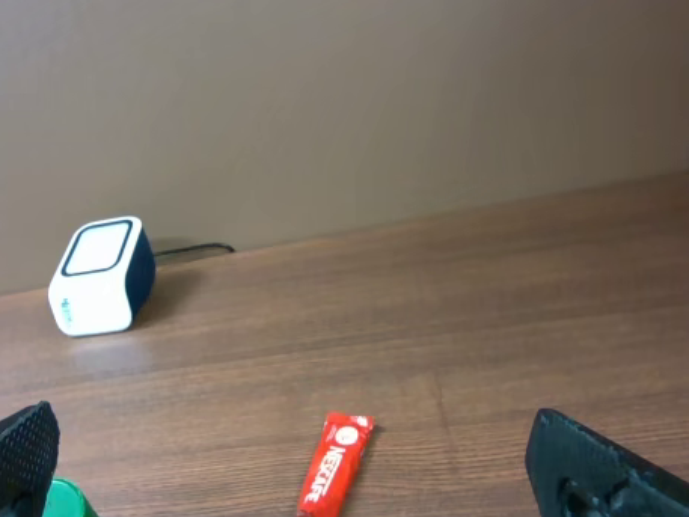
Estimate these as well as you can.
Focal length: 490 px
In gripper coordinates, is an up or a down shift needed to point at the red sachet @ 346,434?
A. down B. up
A. down
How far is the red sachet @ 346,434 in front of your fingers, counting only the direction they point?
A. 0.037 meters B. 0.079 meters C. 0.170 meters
C. 0.170 meters
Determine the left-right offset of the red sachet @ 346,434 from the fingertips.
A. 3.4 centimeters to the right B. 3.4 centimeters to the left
A. 3.4 centimeters to the right
